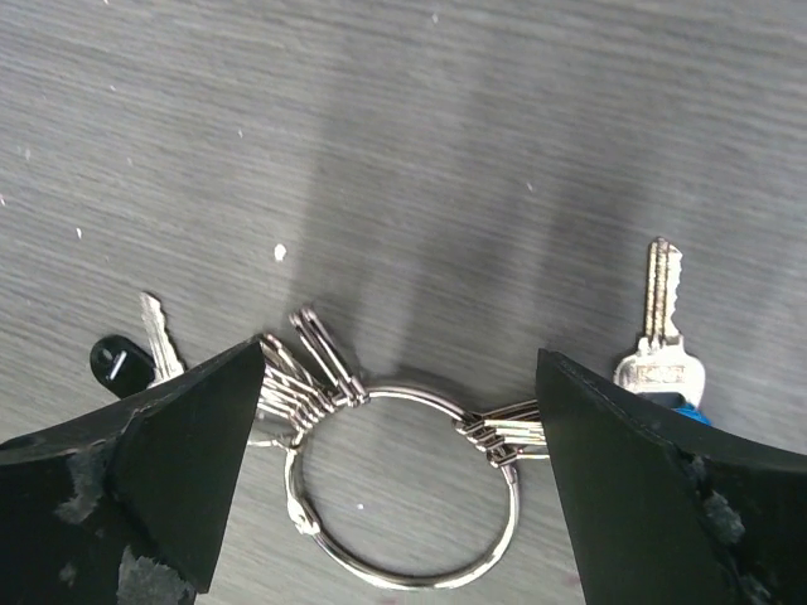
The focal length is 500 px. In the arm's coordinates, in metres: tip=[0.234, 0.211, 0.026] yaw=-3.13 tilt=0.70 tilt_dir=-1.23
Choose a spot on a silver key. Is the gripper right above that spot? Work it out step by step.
Silver key: pixel (660, 366)
Where the gripper would land: (406, 349)
Gap right in the picture ≈ 0.076 m
Gap up in the picture ≈ 0.001 m
Picture right, in the arm's axes = (cos(yaw), sin(yaw)) = (cos(-3.13), sin(-3.13)) = (-1.000, -0.012)
Picture up, in the arm's axes = (-sin(yaw), cos(yaw)) = (0.012, -1.000)
Move = gap right × picture right + gap up × picture up = 0.076 × (-1.000, -0.012) + 0.001 × (0.012, -1.000) = (-0.076, -0.002) m
Target = tip + move = (0.234, 0.211) + (-0.076, -0.002) = (0.158, 0.209) m
Distance to move = √((-0.076)² + (-0.002)²) = 0.076 m
Lined up (within 0.02 m)? 0.076 ≥ 0.02, so no
